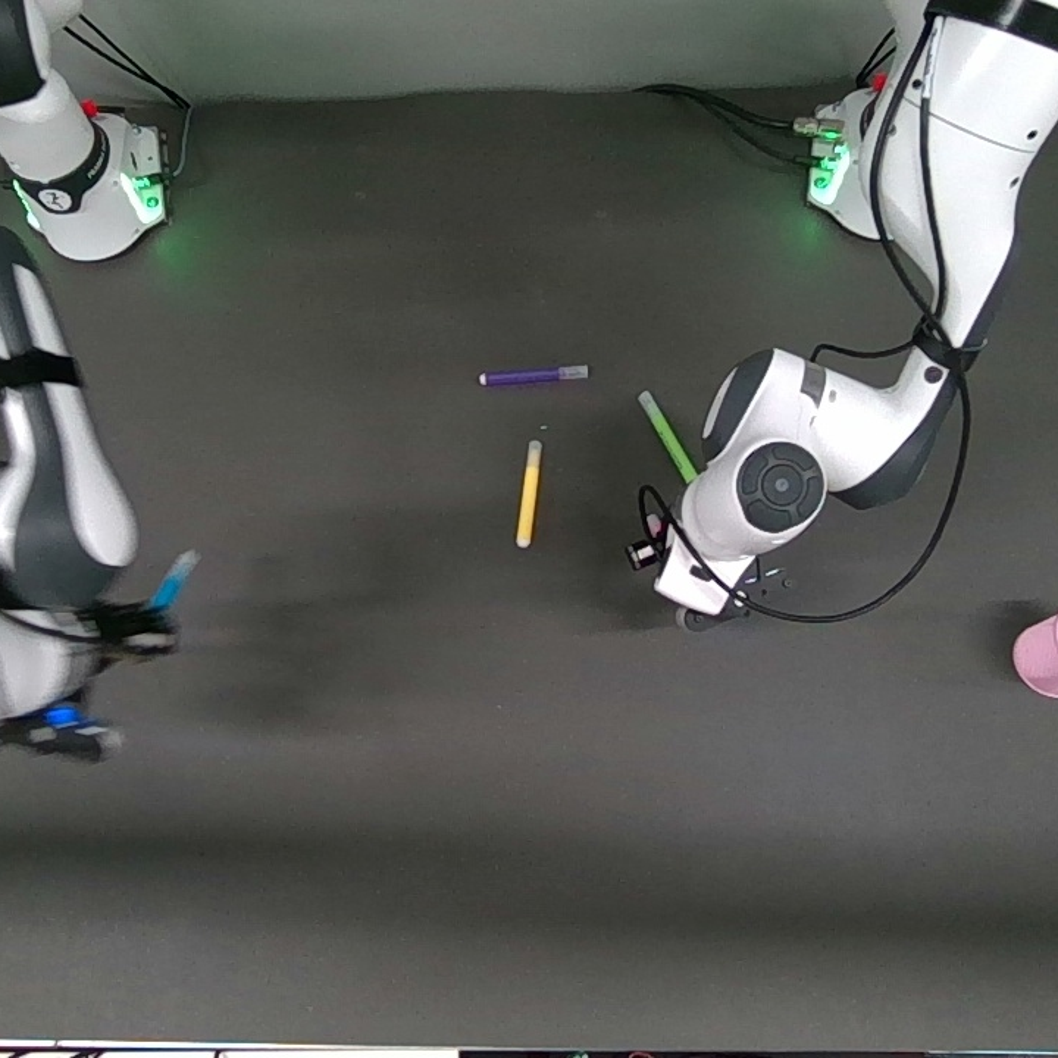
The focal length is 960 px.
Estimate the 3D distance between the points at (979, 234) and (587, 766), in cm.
61.9
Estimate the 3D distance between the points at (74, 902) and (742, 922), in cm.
68.0
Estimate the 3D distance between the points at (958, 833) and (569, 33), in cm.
106.6
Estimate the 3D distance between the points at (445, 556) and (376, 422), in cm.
19.4
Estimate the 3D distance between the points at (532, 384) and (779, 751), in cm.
50.9
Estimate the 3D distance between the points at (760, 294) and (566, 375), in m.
0.271
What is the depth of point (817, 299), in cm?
119.6
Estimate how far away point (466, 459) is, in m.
1.148
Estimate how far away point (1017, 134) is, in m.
0.614
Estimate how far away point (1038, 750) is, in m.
0.998
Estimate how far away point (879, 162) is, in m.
0.660
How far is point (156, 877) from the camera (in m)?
0.995
